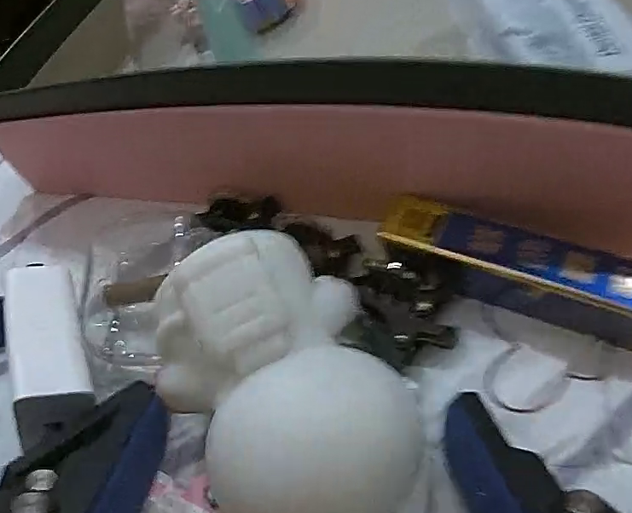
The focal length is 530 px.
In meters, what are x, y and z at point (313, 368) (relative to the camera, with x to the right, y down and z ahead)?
(0.000, 0.022, 0.100)

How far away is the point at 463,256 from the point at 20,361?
118 mm

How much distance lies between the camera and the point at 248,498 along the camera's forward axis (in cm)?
9.3

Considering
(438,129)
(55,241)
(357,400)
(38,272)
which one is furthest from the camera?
(55,241)

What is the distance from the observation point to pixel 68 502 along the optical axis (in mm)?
72

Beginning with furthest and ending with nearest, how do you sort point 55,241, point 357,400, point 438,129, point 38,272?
point 55,241, point 38,272, point 438,129, point 357,400

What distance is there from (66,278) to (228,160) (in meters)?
0.062

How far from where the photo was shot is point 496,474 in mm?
85

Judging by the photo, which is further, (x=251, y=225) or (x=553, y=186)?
(x=251, y=225)

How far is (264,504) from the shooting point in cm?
9.2

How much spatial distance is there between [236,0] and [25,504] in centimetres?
18.5

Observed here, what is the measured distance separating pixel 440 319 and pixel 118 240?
119 mm

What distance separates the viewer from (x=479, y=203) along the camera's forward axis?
5.40 inches

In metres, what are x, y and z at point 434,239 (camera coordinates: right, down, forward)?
(0.030, -0.004, 0.133)

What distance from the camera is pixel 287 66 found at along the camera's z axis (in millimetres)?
121

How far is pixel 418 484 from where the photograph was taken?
0.381ft

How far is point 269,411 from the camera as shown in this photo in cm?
9.5

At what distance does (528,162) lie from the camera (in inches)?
4.67

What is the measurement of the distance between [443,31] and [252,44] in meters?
0.079

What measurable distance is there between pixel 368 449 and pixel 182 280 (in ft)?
0.166

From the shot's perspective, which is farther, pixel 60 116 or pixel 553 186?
pixel 60 116

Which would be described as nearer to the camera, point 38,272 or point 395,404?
point 395,404

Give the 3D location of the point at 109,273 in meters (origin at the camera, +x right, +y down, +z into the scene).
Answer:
(-0.074, 0.006, 0.179)
